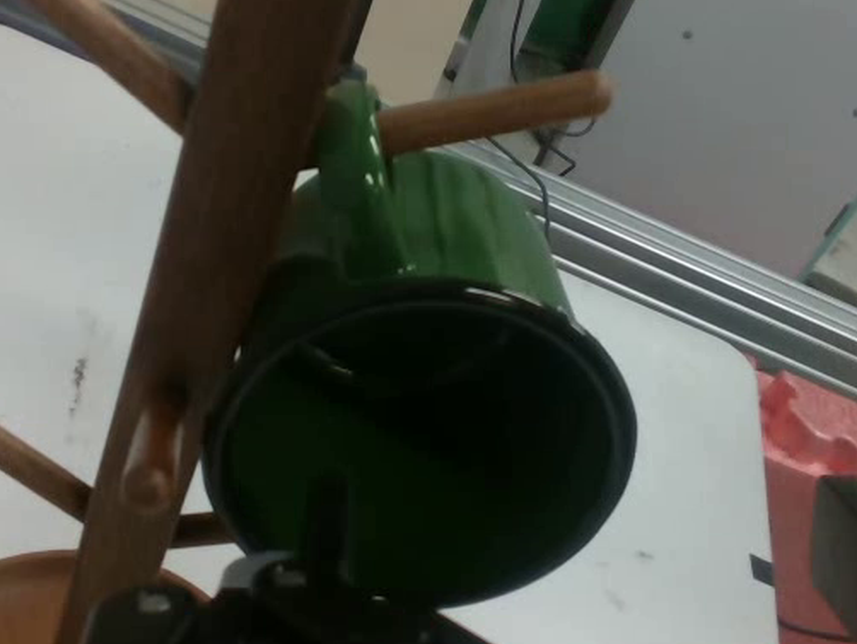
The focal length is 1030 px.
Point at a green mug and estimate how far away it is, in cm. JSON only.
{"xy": [415, 364], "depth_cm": 28.0}
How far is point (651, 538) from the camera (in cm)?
55.7
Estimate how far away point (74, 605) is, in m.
0.272
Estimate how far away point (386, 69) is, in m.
0.973
